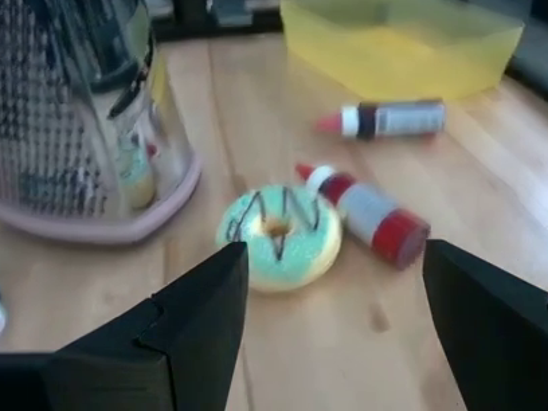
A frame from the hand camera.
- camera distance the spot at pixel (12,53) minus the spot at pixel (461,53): -8 inches
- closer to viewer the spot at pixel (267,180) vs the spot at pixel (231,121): The spot at pixel (267,180)
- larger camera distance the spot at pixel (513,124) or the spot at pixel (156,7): The spot at pixel (156,7)
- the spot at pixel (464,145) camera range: 16 inches
